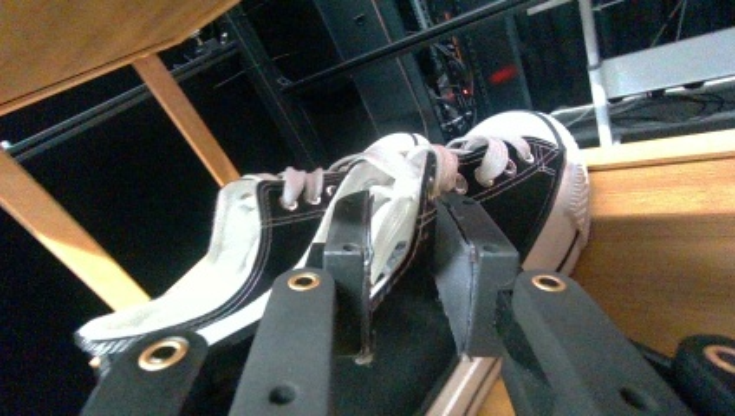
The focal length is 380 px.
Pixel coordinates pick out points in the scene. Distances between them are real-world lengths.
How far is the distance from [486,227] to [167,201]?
79.4cm

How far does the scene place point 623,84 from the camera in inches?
52.45

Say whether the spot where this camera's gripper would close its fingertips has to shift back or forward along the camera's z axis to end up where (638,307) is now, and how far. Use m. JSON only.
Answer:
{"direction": "forward", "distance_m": 0.027}

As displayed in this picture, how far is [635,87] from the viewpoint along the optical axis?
1.307m

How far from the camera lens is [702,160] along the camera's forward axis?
175 mm

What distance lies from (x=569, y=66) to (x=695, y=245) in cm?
148.9

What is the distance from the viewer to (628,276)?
0.150m

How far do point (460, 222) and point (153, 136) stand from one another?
79.6 centimetres

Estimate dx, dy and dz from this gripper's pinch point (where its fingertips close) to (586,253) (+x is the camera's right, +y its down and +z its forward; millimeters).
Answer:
(90, 12, 55)

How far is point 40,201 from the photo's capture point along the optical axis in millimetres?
224

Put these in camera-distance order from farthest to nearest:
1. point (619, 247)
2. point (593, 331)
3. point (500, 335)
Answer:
point (619, 247) > point (500, 335) > point (593, 331)

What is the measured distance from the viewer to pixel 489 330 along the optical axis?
0.081 meters

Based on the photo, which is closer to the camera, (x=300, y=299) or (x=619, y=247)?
(x=300, y=299)

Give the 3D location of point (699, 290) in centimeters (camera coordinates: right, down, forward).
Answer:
(12.0, 2.9, 13.5)

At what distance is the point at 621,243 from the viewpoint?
163 millimetres

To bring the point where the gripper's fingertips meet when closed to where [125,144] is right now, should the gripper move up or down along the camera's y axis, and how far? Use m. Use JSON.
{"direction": "up", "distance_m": 0.130}

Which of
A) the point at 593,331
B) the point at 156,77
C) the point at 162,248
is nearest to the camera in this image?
the point at 593,331

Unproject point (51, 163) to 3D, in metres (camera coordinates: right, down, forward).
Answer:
(-0.532, -0.077, 0.630)

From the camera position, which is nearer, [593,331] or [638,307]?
[593,331]

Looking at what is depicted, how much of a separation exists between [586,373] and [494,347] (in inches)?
1.28

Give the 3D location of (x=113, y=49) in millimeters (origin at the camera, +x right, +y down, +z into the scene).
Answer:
(-162, -103, 240)

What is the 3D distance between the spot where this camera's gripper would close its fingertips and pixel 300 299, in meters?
0.051

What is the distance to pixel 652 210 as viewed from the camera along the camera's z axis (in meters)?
0.168

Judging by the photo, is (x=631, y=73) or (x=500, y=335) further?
(x=631, y=73)

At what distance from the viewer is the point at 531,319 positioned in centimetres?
6.5

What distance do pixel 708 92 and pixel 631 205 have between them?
156.2 cm

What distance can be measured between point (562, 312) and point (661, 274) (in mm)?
116
